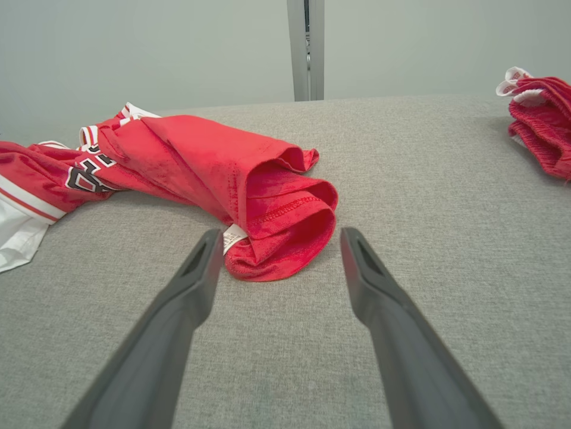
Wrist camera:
Q1. For my depth test, please say which of the spot at x=465, y=217 and the spot at x=386, y=106 is the farther object. Reply in plain English.
A1. The spot at x=386, y=106 is further.

Q2. Is the spot at x=2, y=234 or the spot at x=521, y=49 the nearer one? Reply in plain English.
A2. Going with the spot at x=2, y=234.

Q3. Could you estimate how far the spot at x=154, y=127 is from the camera? Reply in plain English.
A3. 24.7 centimeters from the camera.

Q4. Tell me: the spot at x=16, y=406 or the spot at x=356, y=77, which is nearer the camera? Reply in plain English.
A4. The spot at x=16, y=406, I think.

